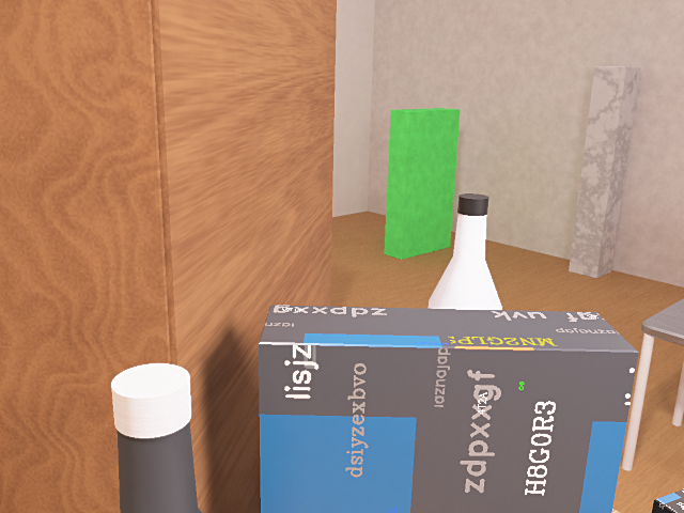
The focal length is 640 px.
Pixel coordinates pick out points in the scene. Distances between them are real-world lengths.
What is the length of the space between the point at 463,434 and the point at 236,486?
0.584 ft

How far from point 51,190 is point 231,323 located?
0.460ft

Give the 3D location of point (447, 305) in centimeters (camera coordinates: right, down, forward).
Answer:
(10.7, 4.9, 65.2)

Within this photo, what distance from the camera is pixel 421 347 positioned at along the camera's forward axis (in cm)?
32.5

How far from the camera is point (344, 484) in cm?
34.7

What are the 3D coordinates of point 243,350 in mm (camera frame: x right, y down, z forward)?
(-66, 62, 430)

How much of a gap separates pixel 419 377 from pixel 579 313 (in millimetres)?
112

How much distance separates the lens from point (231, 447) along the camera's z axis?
0.418 metres

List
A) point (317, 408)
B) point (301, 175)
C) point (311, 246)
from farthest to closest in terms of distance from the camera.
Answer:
1. point (311, 246)
2. point (301, 175)
3. point (317, 408)

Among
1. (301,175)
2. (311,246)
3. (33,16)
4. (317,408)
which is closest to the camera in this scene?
(33,16)

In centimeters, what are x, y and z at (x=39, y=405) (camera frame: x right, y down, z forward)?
(-15.7, 7.7, 33.5)

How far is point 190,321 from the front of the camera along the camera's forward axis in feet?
1.090

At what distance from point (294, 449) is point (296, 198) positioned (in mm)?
269

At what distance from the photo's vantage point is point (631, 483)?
1.846 metres

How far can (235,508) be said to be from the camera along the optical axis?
43.7 centimetres

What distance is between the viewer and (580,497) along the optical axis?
0.349 metres

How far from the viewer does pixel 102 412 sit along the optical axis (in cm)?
33.0

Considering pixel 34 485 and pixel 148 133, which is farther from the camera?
pixel 34 485

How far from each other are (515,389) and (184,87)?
22.2cm

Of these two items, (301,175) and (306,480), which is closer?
(306,480)

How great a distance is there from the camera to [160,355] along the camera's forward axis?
315mm

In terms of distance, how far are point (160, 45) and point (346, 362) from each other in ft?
0.567
